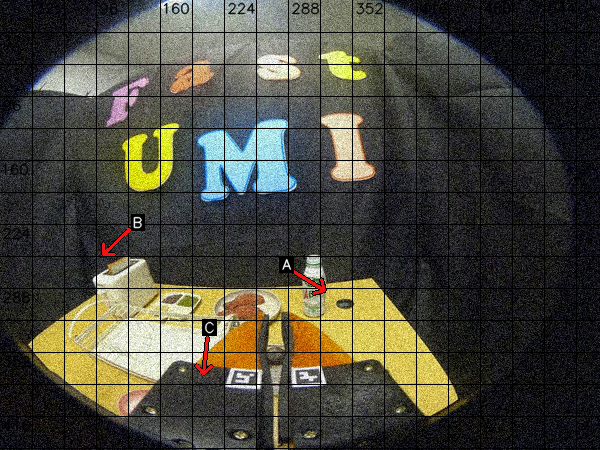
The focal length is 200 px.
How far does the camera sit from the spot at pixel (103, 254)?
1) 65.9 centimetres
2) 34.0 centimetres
1
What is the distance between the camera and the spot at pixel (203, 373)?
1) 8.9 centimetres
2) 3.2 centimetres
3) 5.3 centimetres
3
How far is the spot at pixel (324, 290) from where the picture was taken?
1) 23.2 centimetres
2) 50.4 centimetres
2
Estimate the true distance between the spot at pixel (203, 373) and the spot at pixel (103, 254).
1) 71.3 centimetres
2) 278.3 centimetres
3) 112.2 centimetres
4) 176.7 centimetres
3
